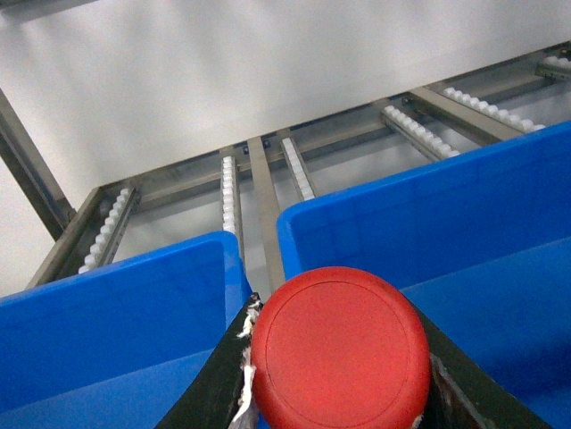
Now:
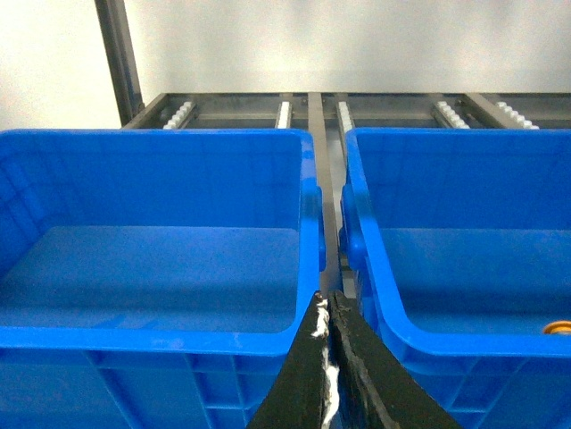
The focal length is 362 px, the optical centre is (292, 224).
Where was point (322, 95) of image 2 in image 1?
[263, 138]
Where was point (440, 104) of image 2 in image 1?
[387, 109]
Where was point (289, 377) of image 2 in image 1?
on the gripper
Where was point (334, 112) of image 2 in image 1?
[280, 151]
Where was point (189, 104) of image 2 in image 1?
[126, 190]
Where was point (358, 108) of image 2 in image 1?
[304, 139]
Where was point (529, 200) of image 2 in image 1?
[522, 218]
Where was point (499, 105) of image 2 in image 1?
[447, 92]
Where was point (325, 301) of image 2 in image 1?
on the gripper
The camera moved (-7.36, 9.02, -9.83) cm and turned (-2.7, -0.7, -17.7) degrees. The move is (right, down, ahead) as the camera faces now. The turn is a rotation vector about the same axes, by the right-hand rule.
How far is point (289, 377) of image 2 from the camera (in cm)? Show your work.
In image 1: it moves with the camera, so can't triangulate
Depth by eye ≈ 6.9 cm
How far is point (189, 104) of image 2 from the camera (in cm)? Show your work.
In image 1: (126, 190)
Lens distortion: small
With the camera's turn undone = (126, 190) rotated by (2.7, 0.7, 17.7) degrees = (151, 125)
Disparity in x = 151 − 189 = -38 px
Pixels from centre = 151 − 292 = -141 px
Depth = (focal length × move right − pixels from centre × move ahead) / disparity = (362 × (-7.36) − (-141) × (-9.83)) / (-38) = (-2664.32 − 1386.03) / (-38) = -4050.35 / (-38) = 106.6 cm
